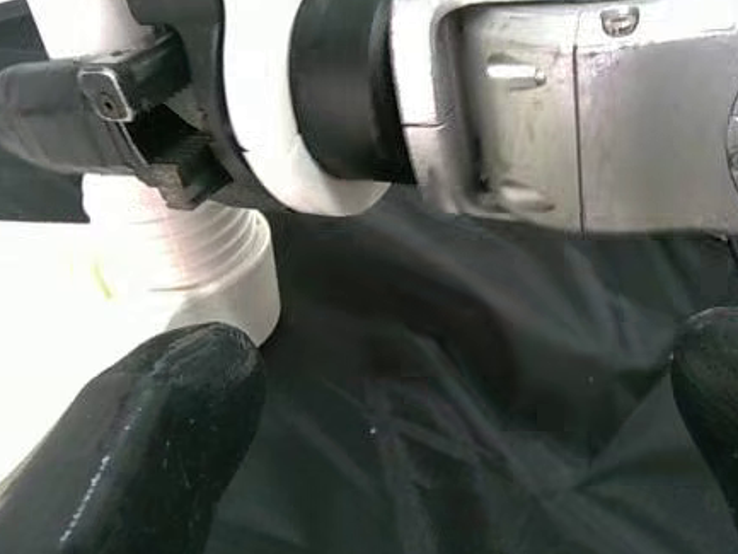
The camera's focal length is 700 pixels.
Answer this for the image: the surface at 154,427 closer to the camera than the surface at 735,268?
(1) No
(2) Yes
2
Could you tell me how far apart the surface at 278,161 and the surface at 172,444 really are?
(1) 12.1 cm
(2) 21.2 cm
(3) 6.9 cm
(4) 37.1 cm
3
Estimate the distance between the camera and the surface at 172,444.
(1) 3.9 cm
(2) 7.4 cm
2
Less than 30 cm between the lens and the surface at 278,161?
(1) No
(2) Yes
2
